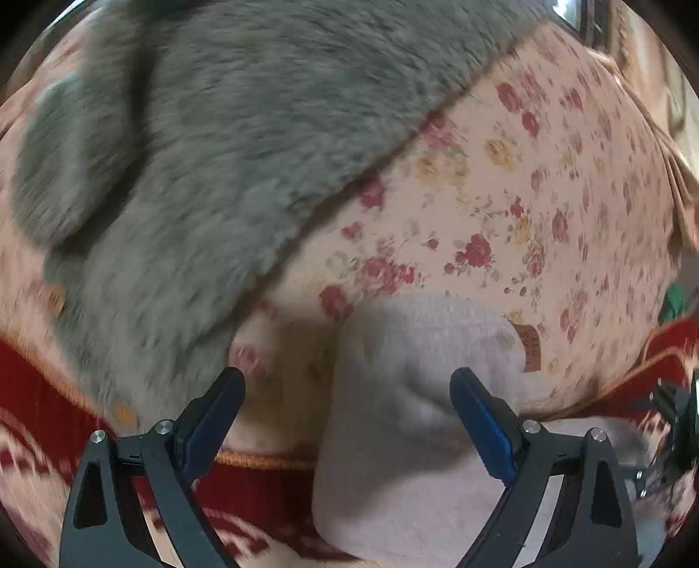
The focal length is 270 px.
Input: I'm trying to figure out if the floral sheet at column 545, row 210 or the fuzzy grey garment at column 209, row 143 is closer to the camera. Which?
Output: the fuzzy grey garment
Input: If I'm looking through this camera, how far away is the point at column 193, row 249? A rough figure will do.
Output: ~12 centimetres
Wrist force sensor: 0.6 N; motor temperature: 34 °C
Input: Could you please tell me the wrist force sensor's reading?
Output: The wrist force sensor reads 0.6 N.
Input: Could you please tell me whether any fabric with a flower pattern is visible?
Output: Yes, it is.
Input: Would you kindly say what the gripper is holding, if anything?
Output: The gripper doesn't appear to be holding anything.
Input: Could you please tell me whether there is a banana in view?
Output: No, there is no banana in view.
